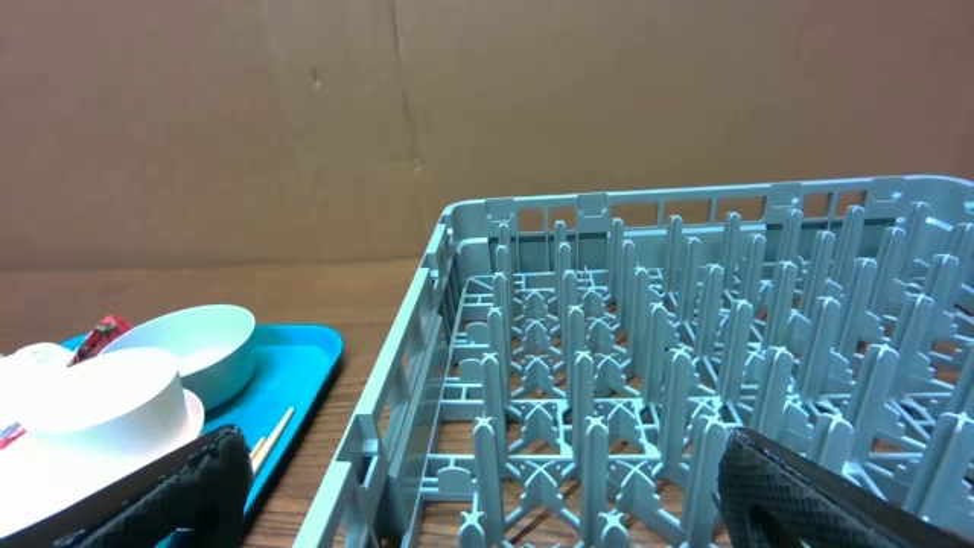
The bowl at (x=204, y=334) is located 443mm from the end effector's fingertips.
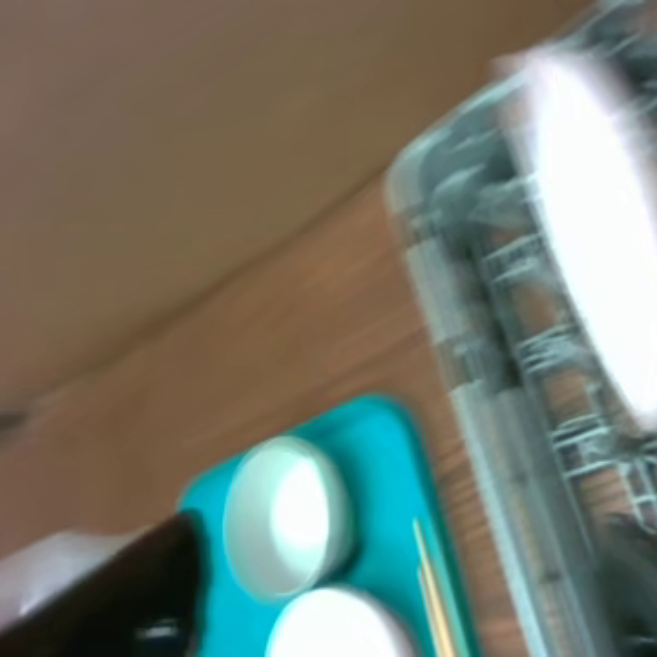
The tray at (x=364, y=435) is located 398mm from the end effector's fingertips.
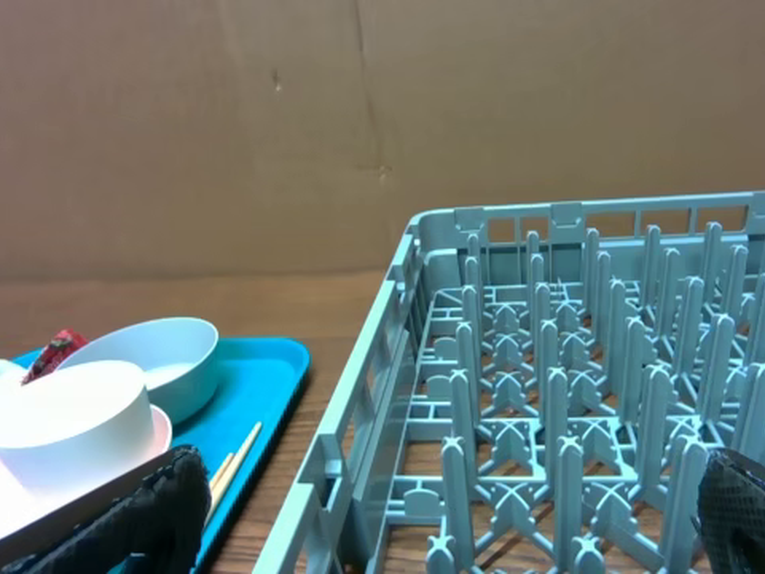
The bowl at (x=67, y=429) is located 263mm from the end effector's fingertips.
